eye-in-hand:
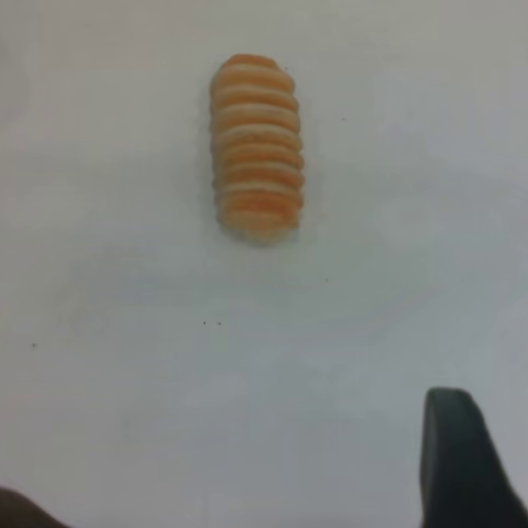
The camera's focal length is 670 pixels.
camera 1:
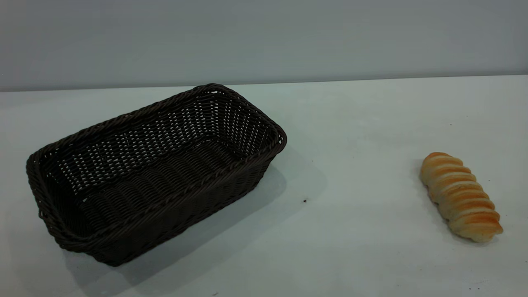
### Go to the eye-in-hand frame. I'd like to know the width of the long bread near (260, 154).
6.4 centimeters

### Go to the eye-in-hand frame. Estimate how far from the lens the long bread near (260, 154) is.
45.6 centimeters

